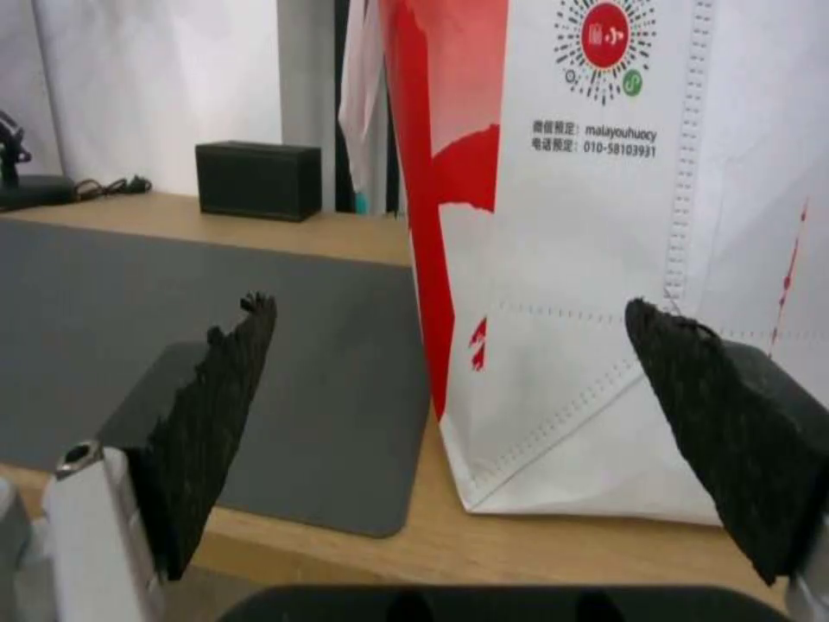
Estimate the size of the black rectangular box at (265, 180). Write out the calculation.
True span ~ 22.5 cm
Edge pixels: (197, 175), (320, 185)
Span in pixels = sqrt((320 - 197)**2 + (185 - 175)**2) = 123 px
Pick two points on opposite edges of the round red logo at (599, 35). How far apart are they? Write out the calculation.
True span ~ 2.1 cm
Edge pixels: (581, 35), (629, 35)
Span in pixels = 629 - 581 = 48 px
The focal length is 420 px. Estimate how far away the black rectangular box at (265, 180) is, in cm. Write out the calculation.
Depth = focal length * true span / span in pixels = 420 * 22.5 / 123 = 76.8 cm
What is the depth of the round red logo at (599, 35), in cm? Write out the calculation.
Depth = focal length * true span / span in pixels = 420 * 2.1 / 48 = 18.4 cm
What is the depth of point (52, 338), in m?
0.402
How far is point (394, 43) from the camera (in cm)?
26.0
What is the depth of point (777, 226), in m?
0.198
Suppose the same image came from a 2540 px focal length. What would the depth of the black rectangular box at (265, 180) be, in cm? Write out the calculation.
Depth = focal length * true span / span in pixels = 2540 * 22.5 / 123 = 464.6 cm
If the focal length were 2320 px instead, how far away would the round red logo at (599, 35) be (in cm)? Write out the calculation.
Depth = focal length * true span / span in pixels = 2320 * 2.1 / 48 = 101.5 cm
